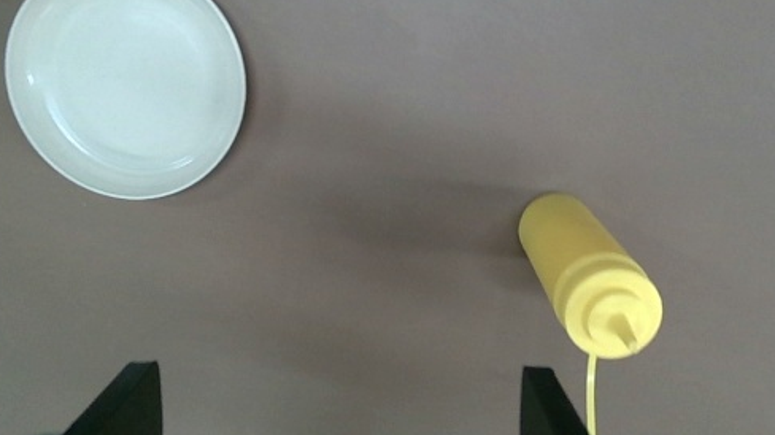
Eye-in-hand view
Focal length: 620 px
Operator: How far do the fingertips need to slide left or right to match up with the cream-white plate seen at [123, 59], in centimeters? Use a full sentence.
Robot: The left/right gap between the gripper fingers and the cream-white plate seen at [123, 59] measures 21 centimeters to the left.
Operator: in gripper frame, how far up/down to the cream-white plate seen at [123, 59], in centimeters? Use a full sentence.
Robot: The up/down move of the end effector in its own frame that lines it up with the cream-white plate seen at [123, 59] is 10 centimeters up.
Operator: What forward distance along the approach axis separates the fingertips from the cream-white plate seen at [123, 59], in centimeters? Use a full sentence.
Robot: The fingertips would come level with the cream-white plate seen at [123, 59] after a forward move of 37 centimeters.
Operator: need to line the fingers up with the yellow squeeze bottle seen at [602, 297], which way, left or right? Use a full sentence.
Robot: To center on the yellow squeeze bottle seen at [602, 297], the arm must translate right.
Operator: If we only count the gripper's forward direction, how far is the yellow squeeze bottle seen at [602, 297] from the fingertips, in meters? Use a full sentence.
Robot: The forward distance from the fingertips along the gripper's pointing direction to the yellow squeeze bottle seen at [602, 297] is 0.21 meters.
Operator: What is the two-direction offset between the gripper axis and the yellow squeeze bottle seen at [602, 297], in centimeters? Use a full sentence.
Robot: The sideways and vertical offset from the gripper's axis to the yellow squeeze bottle seen at [602, 297] is 15 centimeters to the right and 5 centimeters down.
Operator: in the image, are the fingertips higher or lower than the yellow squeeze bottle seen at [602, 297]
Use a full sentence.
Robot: In the image, the fingertips appear lower than the yellow squeeze bottle seen at [602, 297].
